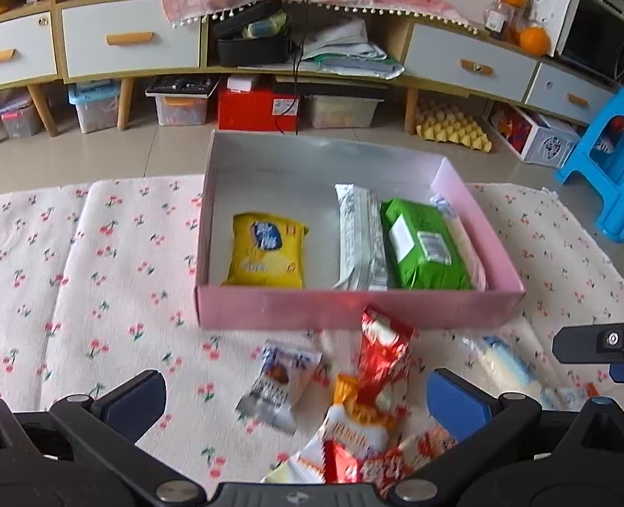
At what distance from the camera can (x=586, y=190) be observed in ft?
4.217

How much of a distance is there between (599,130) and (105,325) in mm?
1502

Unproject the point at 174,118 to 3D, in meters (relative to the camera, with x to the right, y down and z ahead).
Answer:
(-0.383, -0.388, 1.059)

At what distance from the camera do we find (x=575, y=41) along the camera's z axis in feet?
3.213

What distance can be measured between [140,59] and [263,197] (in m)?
0.775

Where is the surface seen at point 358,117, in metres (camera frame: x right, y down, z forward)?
(0.144, -0.414, 1.184)

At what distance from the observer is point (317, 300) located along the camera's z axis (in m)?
0.257

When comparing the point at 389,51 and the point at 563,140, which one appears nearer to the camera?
the point at 389,51

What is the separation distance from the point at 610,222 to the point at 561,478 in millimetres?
1395

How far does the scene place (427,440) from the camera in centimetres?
22.3

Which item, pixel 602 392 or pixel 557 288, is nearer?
pixel 602 392

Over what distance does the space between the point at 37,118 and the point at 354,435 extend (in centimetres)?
123.6

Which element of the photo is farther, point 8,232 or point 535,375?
point 8,232

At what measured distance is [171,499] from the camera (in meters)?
0.054

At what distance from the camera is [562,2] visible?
90.6 cm

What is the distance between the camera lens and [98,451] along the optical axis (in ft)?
0.209

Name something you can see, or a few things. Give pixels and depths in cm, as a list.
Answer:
- red wrappers (384, 363): 24.8 cm

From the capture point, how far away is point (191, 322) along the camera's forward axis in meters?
0.270
